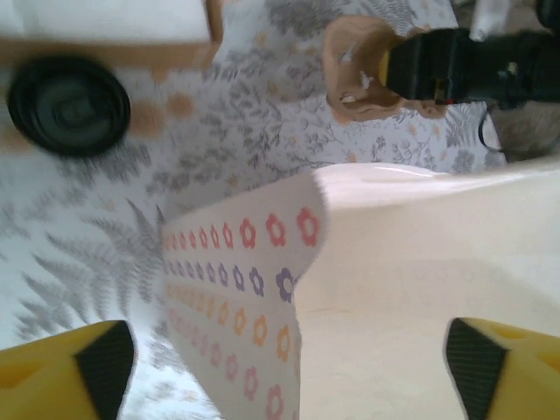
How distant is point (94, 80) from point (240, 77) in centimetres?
16.1

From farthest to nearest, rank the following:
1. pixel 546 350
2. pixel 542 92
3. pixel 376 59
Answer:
pixel 376 59, pixel 542 92, pixel 546 350

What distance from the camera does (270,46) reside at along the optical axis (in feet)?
1.409

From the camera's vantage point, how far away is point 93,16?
29.1 centimetres

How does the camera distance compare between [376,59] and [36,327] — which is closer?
[36,327]

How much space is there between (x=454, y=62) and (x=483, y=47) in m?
0.029

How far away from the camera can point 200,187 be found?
14.42 inches

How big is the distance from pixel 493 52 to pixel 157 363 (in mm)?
418

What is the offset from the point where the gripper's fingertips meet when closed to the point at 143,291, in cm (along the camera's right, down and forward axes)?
(-13.6, 4.4, 23.4)

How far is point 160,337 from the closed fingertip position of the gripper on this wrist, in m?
0.280

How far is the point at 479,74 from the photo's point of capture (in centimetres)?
30.4

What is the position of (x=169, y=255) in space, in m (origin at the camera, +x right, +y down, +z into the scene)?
(-0.103, 0.040, 0.309)

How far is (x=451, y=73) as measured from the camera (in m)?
0.304

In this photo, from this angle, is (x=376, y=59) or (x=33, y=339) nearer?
(x=33, y=339)

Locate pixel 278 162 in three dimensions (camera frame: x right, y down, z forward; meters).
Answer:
(-0.005, -0.059, 0.415)

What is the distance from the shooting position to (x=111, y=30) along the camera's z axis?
0.297 m

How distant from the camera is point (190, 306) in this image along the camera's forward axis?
0.251 metres

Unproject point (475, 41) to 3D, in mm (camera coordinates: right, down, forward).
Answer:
(175, -154, 307)

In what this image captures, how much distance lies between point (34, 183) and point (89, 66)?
0.371 feet

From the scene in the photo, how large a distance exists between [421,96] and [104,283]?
35.0 centimetres

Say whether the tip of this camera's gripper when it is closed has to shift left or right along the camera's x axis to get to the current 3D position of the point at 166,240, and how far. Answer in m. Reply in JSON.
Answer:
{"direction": "left", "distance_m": 0.111}

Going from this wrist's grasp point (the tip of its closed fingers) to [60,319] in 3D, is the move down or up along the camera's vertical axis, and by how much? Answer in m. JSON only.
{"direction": "down", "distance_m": 0.061}

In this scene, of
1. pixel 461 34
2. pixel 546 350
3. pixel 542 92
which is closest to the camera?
pixel 546 350

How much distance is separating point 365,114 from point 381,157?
5.71 inches

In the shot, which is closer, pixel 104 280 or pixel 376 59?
pixel 104 280

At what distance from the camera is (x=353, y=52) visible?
0.372m

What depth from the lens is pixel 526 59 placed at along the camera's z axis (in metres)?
0.278
